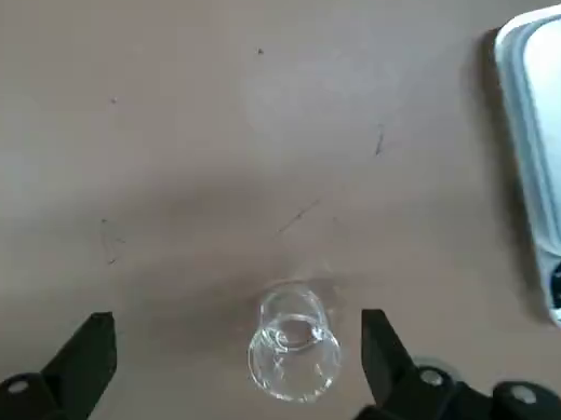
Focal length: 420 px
Do you know how wide the measuring cup located at 293,352 is?
Options: 12.6 centimeters | 5.9 centimeters | 27.0 centimeters

5.9 centimeters

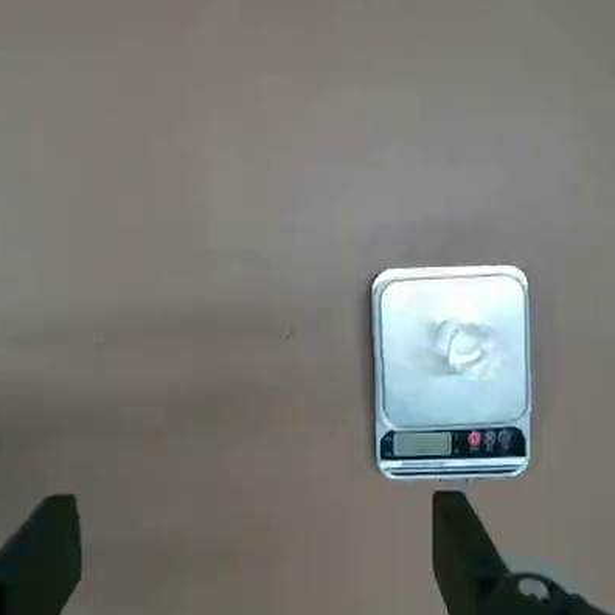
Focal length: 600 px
Do you know how wide the white electronic scale located at 454,404 is?
Options: 65.0 centimeters | 30.7 centimeters | 14.5 centimeters | 6.8 centimeters

14.5 centimeters

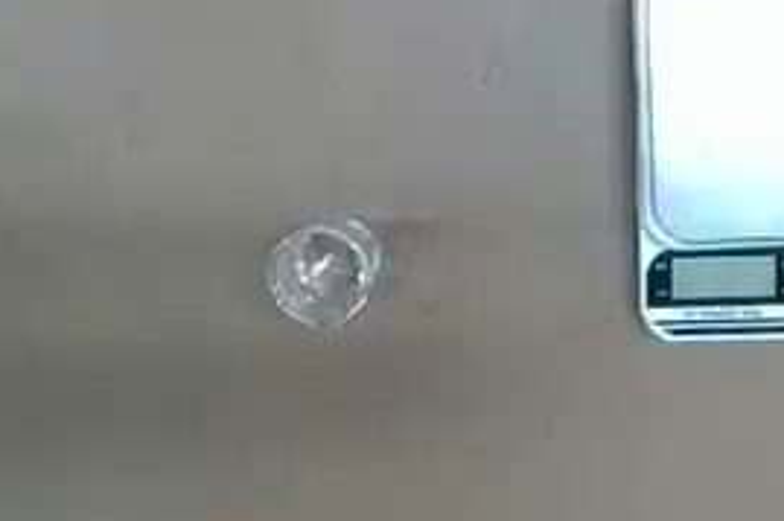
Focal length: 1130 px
Do you know how wide the cup located at 322,275 is?
Options: 2.9 centimeters | 6.2 centimeters

6.2 centimeters

